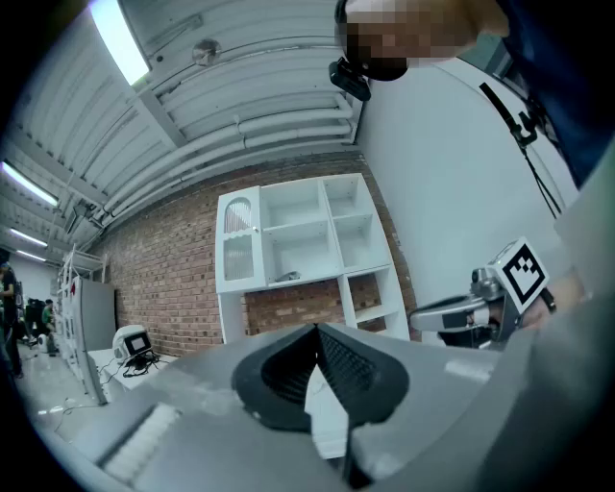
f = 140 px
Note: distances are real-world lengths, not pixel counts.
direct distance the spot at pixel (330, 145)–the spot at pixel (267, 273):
56.6 inches.
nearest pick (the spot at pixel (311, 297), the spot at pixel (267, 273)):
The spot at pixel (267, 273).
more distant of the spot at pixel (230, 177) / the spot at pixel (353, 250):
The spot at pixel (230, 177).
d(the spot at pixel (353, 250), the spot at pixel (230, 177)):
54.6 inches.
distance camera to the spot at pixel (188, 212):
47.2 inches.
